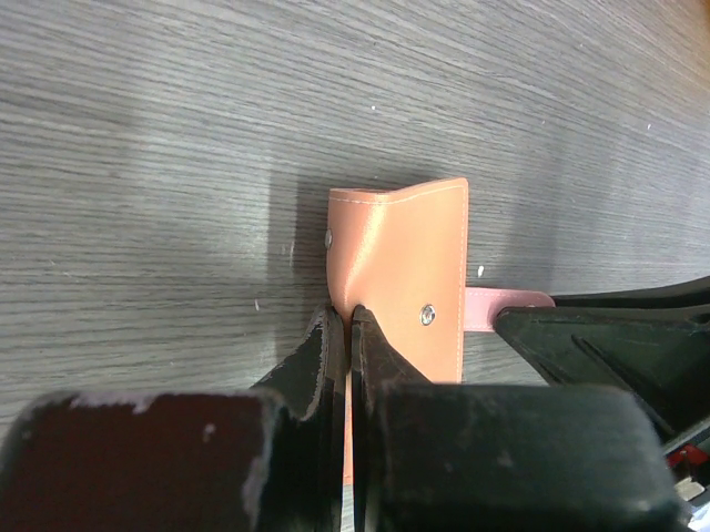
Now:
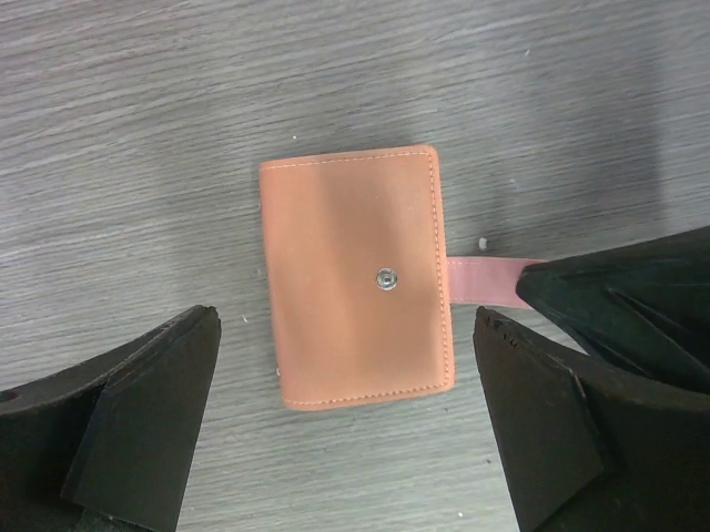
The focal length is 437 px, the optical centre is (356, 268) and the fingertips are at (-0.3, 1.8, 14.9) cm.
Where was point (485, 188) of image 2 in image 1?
[494, 223]
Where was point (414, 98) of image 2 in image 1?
[473, 120]
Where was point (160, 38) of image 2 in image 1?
out of view
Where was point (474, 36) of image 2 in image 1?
[520, 89]
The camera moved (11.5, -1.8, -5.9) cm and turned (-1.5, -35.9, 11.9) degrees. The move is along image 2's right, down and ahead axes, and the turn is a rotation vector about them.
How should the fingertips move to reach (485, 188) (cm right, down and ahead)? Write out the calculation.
Same point in image 1: (494, 223)
Lens distortion: small
With the camera's turn undone = (494, 223) rotated by (1.5, 35.9, -11.9) degrees = (917, 97)
Disparity in x = 917 - 485 = 432 px
Pixels from centre = 917 - 356 = 561 px
Depth = (focal length · move right - pixels from centre · move ahead) / disparity = (437 · 11.5 - 561 · (-5.9)) / 432 = (5025.5 - (-3309.9)) / 432 = 8335.4 / 432 = 19.3 cm
Right of the camera = (x - centre x) · depth / focal length = (485 - 356) · 19.3 / 437 = 5.7 cm
Down from the camera = (y - centre y) · depth / focal length = (188 - 268) · 19.3 / 437 = -3.5 cm
Offset = (right, down, depth) - fingertips = (5.7, -3.5, 19.3) - (-0.3, 1.8, 14.9) = (6.0, -5.3, 4.4) cm
Between the fingers? no
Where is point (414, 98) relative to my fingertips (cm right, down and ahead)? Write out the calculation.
Same point in image 1: (473, 120)
Lens distortion: small
With the camera's turn undone = (473, 120) rotated by (1.5, 35.9, -11.9) degrees = (830, -39)
Disparity in x = 830 - 414 = 416 px
Pixels from centre = 830 - 356 = 474 px
Depth = (focal length · move right - pixels from centre · move ahead) / disparity = (437 · 11.5 - 474 · (-5.9)) / 416 = (5025.5 - (-2796.6)) / 416 = 7822.1 / 416 = 18.8 cm
Right of the camera = (x - centre x) · depth / focal length = (414 - 356) · 18.8 / 437 = 2.5 cm
Down from the camera = (y - centre y) · depth / focal length = (98 - 268) · 18.8 / 437 = -7.3 cm
Offset = (right, down, depth) - fingertips = (2.5, -7.3, 18.8) - (-0.3, 1.8, 14.9) = (2.8, -9.1, 3.9) cm
Between the fingers? no
